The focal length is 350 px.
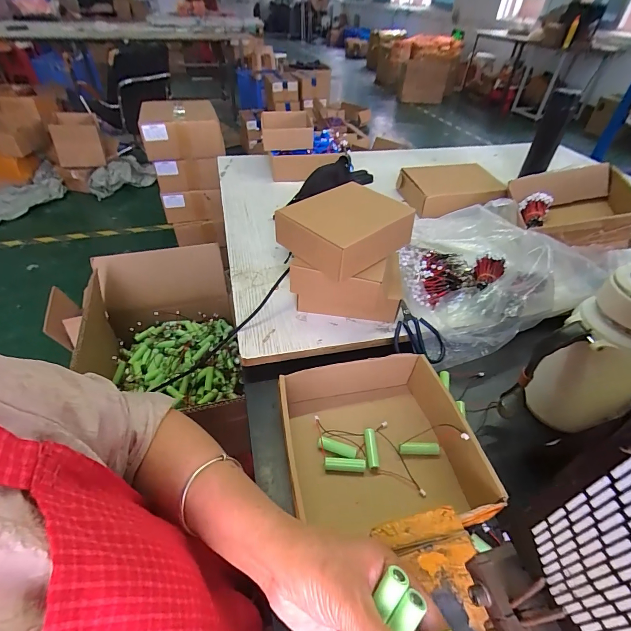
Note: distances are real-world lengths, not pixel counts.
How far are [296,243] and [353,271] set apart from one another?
92 millimetres

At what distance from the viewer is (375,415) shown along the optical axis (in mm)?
488

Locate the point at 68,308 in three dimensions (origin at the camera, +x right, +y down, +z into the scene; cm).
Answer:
(-104.6, -3.1, 147.7)

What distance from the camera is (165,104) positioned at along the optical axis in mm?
1756

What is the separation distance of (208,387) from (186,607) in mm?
531

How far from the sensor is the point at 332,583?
0.21m

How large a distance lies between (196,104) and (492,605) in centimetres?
202.0

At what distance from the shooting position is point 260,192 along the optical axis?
1.03m

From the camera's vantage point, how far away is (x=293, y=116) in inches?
38.24

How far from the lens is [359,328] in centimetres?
56.0

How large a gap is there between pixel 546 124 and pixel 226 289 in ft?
2.99

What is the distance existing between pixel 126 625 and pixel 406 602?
0.501 ft

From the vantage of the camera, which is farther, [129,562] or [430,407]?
[430,407]

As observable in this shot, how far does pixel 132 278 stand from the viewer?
2.650ft

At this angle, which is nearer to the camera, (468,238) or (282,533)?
(282,533)

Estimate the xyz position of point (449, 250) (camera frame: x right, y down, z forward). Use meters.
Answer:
(0.261, -0.127, 0.680)

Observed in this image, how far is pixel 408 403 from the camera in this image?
0.49 meters

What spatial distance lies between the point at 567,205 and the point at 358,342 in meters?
0.62

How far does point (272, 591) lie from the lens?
0.747ft

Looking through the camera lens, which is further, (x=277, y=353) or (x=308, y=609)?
(x=277, y=353)

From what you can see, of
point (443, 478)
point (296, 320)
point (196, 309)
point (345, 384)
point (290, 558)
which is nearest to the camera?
point (290, 558)

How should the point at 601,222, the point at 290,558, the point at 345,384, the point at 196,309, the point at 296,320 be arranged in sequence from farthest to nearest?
1. the point at 196,309
2. the point at 601,222
3. the point at 296,320
4. the point at 345,384
5. the point at 290,558

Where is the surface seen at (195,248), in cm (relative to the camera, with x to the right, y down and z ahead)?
(-28.3, -15.8, 82.0)
